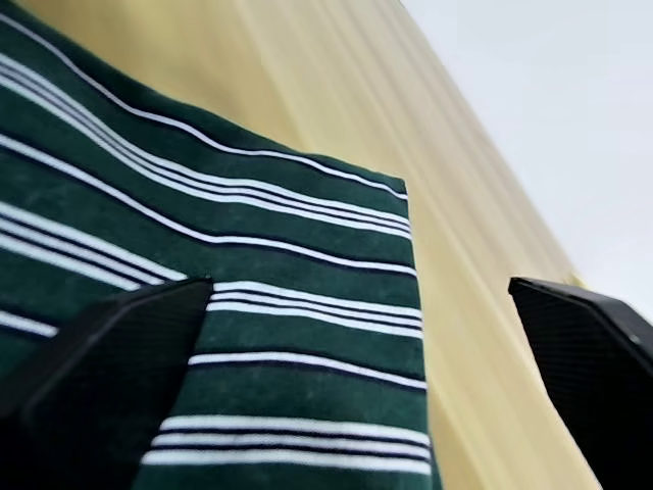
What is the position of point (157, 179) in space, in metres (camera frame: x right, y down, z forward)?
(-0.067, -0.031, 0.118)

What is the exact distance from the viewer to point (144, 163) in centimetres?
11.7

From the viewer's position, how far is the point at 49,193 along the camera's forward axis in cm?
9.0

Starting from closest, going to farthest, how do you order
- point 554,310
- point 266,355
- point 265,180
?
point 554,310, point 266,355, point 265,180

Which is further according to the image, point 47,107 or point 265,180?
point 265,180

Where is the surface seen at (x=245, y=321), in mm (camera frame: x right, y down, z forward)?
(-30, 20, 103)

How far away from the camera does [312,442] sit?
9.3 cm

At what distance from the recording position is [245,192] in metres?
0.14

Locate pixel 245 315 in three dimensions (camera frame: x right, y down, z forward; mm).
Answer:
(-30, 18, 104)

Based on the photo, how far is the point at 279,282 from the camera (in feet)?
0.39

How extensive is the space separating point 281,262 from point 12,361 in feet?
0.26

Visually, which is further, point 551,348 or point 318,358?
point 318,358

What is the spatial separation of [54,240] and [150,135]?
0.186 ft

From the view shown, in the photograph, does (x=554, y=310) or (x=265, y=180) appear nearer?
(x=554, y=310)

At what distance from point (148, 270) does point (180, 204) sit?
30 millimetres

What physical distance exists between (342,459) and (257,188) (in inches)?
4.29

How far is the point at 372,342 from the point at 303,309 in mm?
30

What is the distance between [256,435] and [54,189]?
0.306 feet

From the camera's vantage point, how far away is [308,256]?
5.15 inches

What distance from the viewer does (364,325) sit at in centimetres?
12.3

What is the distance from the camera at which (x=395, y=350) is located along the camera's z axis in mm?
122

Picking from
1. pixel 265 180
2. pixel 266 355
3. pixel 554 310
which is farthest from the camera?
pixel 265 180

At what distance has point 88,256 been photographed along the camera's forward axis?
0.303 feet
